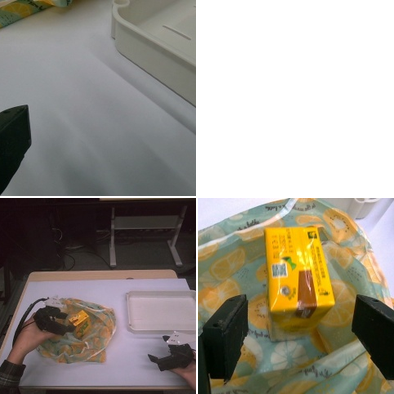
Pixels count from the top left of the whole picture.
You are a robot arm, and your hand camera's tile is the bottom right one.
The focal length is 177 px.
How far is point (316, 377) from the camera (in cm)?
12.1
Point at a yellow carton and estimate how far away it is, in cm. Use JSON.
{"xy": [298, 280], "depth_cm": 11.0}
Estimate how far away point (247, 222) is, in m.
0.185
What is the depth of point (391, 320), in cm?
7.1
